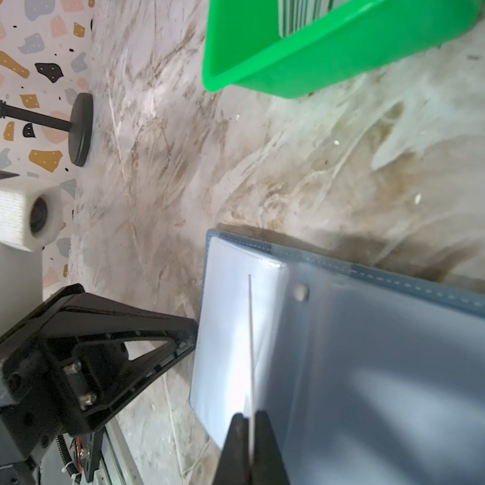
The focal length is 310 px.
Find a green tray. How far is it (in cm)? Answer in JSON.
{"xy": [417, 9], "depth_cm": 7.7}
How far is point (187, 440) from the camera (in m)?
0.205
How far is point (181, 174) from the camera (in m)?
0.236
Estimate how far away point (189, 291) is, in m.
0.215
